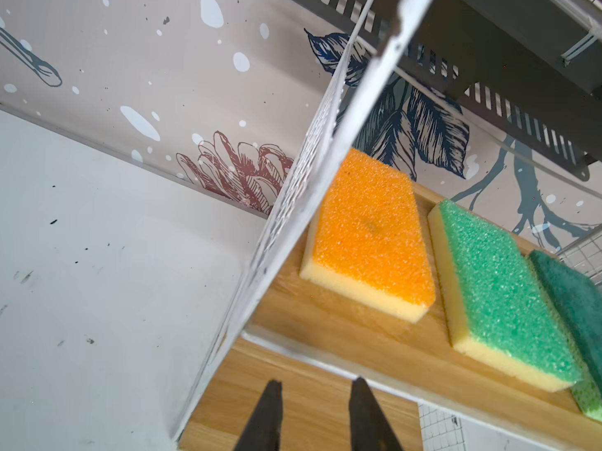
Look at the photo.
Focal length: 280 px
**Question:** How much should the hand move up or down, in its own frame, to line up with the orange sponge at (364, 258)?
**Answer:** Up 1.3 cm.

**Question:** How much should the hand move up or down, in its own frame, to line up with the bottom board at (315, 427)?
(A) up 24.4 cm
(B) down 24.4 cm
**Answer:** B

**Question:** By how much, and which way, is the green sponge at (505, 331) off to the side of the gripper?
(A) right 10.3 cm
(B) left 10.3 cm
**Answer:** A

